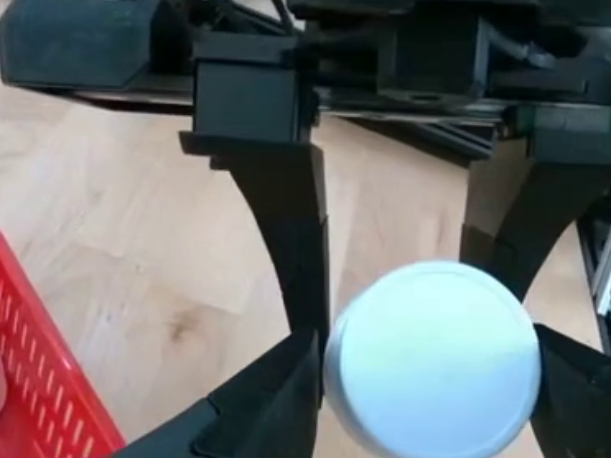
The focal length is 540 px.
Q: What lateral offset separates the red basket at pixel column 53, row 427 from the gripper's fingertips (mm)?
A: 125 mm to the left
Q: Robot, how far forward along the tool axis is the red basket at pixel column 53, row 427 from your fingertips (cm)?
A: ~6.3 cm
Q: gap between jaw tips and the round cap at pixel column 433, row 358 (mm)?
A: ~14 mm
